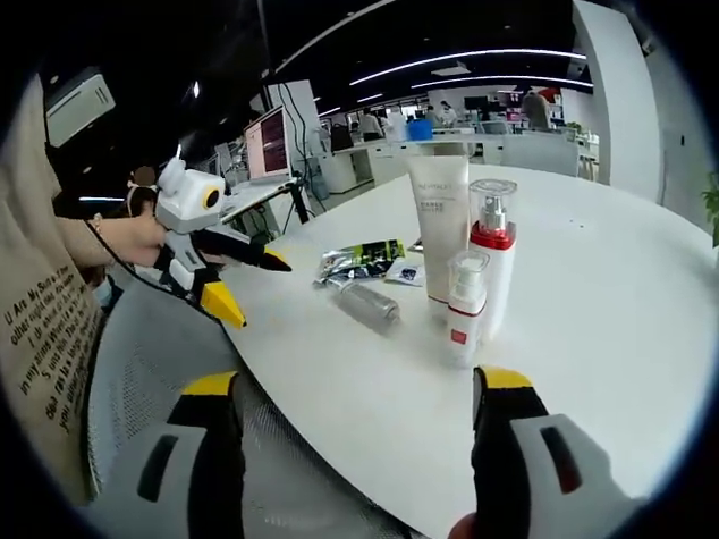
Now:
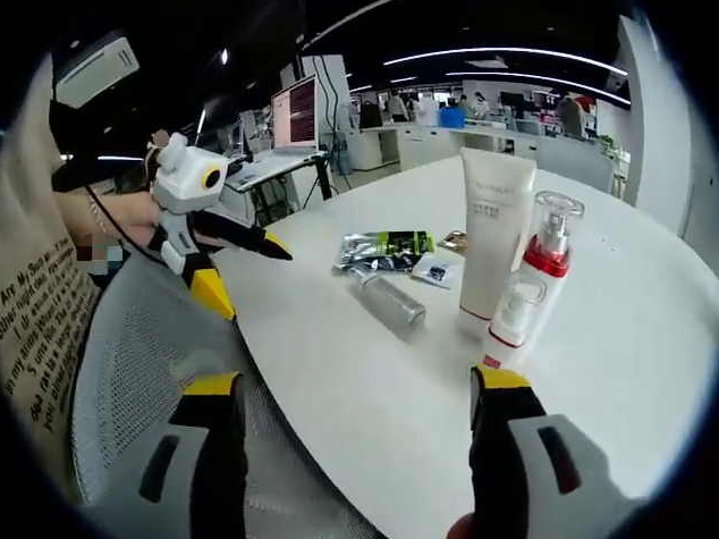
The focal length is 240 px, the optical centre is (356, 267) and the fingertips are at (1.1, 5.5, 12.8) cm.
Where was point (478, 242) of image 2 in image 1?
[430, 235]
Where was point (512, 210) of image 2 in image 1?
[453, 202]
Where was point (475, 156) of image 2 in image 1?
[417, 162]
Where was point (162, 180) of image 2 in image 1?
[165, 203]
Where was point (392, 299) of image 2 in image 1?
[367, 300]
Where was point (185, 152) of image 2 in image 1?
[184, 175]
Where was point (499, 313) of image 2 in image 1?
[454, 290]
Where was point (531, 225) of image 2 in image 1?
[471, 211]
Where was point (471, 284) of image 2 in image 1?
[431, 273]
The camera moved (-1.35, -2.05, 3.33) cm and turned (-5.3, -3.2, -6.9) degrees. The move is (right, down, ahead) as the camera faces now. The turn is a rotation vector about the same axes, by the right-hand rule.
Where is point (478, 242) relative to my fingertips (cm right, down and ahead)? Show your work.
Same point in image 1: (430, 235)
Lens distortion: too large to triangulate
Depth ≈ 18.1 cm
Right of the camera ≈ 10.2 cm
Down from the camera ≈ -2.1 cm
Offset = (right, down, depth) - fingertips = (10.2, -2.1, 18.1) - (1.1, 5.5, 12.8) = (9.1, -7.6, 5.3) cm
Between the fingers? no
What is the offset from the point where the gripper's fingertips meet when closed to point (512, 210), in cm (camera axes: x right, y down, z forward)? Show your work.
Same point in image 1: (453, 202)
Lens distortion: too large to triangulate
Depth ≈ 14.8 cm
Right of the camera ≈ 11.6 cm
Down from the camera ≈ -4.3 cm
Offset = (right, down, depth) - fingertips = (11.6, -4.3, 14.8) - (1.1, 5.5, 12.8) = (10.5, -9.8, 2.0) cm
Between the fingers? no
